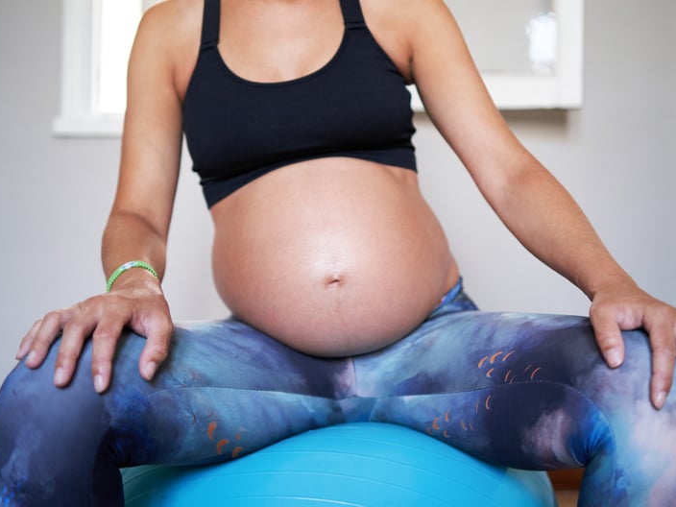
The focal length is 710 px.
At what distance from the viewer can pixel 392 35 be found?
4.08 ft

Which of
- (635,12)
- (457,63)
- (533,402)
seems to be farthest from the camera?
(635,12)

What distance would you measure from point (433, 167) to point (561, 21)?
1.74 ft

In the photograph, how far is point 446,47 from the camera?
3.98 feet

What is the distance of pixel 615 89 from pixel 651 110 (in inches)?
4.9

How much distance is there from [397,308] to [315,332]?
13 cm

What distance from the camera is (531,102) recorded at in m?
1.95

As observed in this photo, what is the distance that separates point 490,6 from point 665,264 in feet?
3.02

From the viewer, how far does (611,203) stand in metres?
2.10

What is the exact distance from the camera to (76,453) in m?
0.72

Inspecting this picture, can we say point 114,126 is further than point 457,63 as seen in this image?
Yes

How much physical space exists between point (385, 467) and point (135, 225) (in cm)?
54

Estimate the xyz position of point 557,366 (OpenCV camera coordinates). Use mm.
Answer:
(249, 128, 801)

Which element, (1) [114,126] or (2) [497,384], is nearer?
(2) [497,384]

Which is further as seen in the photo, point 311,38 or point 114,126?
point 114,126

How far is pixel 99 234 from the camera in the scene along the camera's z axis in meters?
2.18

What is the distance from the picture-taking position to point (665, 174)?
2099 millimetres

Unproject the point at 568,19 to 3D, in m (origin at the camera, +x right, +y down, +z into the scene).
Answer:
(0.63, -0.63, 1.91)

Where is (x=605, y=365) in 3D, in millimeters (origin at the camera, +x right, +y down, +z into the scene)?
(283, 119, 748)

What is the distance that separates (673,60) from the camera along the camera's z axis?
209cm

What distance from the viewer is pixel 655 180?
2100 mm

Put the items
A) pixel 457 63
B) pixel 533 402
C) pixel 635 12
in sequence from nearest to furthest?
pixel 533 402, pixel 457 63, pixel 635 12

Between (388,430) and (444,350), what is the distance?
14 cm
